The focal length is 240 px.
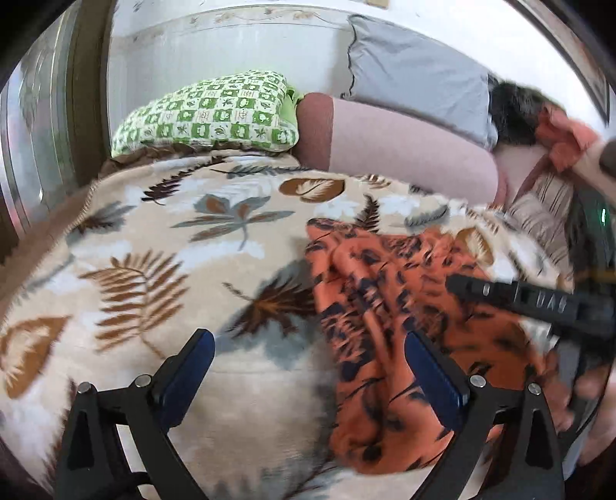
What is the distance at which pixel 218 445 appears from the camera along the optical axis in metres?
0.12

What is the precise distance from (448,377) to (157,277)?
26.4 cm

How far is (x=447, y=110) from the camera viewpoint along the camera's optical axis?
56.8cm

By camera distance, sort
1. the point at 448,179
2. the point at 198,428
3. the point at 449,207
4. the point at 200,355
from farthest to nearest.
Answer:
1. the point at 448,179
2. the point at 449,207
3. the point at 198,428
4. the point at 200,355

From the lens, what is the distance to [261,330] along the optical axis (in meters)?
0.20

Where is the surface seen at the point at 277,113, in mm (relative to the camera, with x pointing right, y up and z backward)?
(-65, 340, -449)

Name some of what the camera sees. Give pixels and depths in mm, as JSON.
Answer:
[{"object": "orange patterned garment", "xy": [404, 308], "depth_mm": 165}, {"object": "leaf-print blanket", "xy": [162, 269], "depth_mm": 230}]

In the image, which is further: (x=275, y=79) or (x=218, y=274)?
(x=275, y=79)

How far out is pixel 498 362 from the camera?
0.447ft

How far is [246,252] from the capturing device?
27.5 cm

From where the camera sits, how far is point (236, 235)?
0.975 feet

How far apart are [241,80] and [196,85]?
12.1 cm

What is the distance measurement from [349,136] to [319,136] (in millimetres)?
77

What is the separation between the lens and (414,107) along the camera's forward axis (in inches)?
22.71

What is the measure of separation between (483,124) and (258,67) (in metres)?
0.85

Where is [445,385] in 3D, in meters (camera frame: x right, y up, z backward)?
(0.050, -0.043, -0.067)

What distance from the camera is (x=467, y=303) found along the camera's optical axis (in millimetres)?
202

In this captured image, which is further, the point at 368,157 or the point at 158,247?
the point at 368,157
